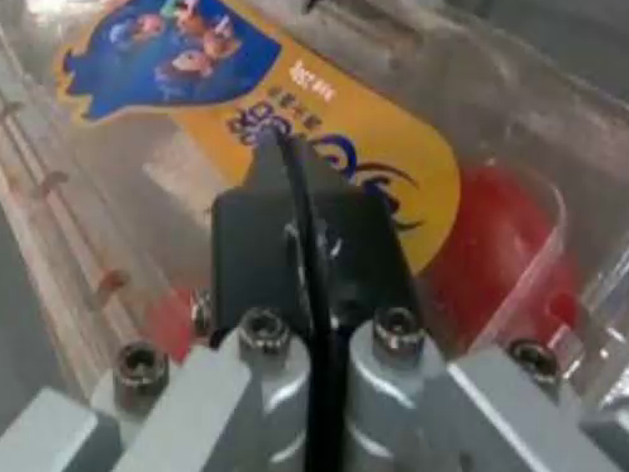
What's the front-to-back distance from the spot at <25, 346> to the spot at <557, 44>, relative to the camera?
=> 2.5 in.
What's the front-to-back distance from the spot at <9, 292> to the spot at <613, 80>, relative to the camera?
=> 1.4 in.
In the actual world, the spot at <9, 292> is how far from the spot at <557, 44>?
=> 7.3 in.
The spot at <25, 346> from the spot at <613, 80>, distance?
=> 7.2 in.
